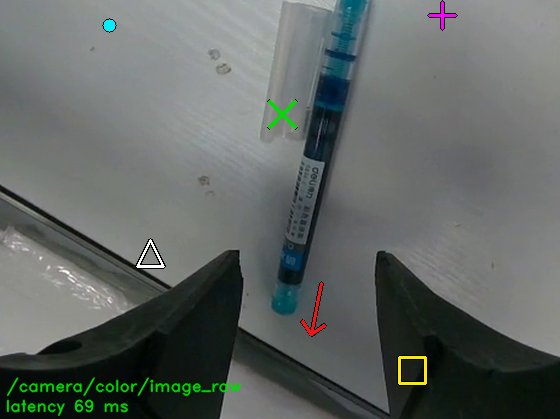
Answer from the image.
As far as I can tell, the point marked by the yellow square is 80mm from the camera.
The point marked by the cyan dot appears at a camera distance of 152mm.
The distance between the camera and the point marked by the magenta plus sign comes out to 133mm.
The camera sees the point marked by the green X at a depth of 152mm.
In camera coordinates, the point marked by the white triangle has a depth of 181mm.
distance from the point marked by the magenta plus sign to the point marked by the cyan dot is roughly 102mm
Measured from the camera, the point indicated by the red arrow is 182mm away.
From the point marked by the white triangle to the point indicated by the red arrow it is 68mm.
